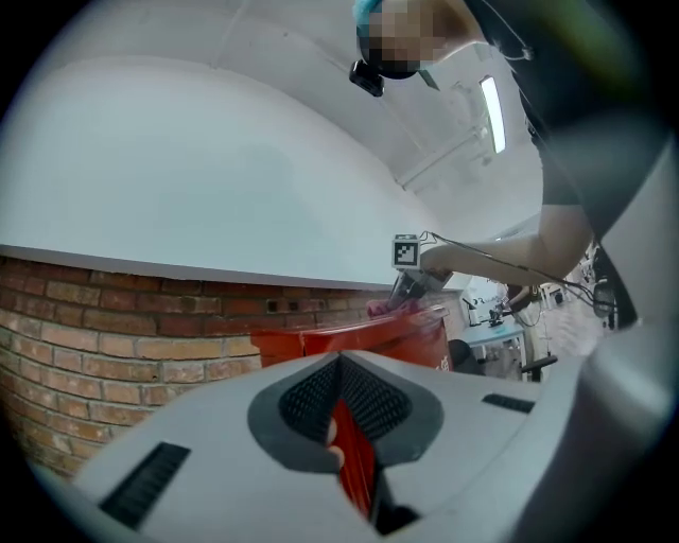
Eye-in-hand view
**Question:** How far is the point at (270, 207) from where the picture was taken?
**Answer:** 44.7 centimetres

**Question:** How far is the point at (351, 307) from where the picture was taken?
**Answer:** 72.2 centimetres

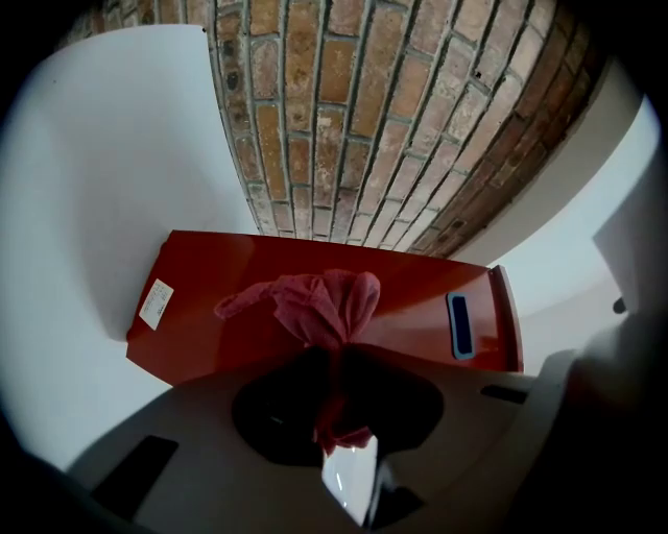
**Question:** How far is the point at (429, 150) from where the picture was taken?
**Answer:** 24.2 centimetres

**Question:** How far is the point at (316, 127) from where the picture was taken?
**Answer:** 23.2 centimetres

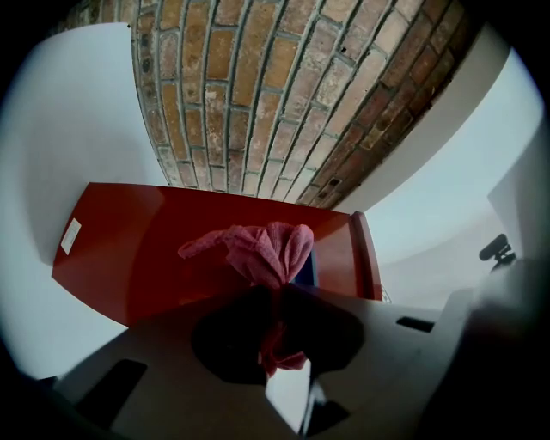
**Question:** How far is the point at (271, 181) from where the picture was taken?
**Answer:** 45.0 centimetres

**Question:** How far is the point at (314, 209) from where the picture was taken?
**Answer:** 20.2 centimetres

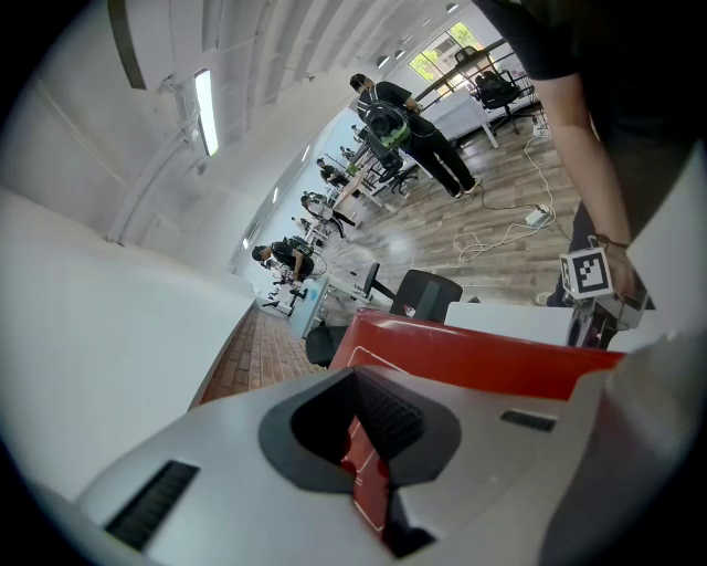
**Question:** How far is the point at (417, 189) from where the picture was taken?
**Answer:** 253.5 centimetres

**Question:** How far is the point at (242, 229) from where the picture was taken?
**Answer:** 278.1 centimetres

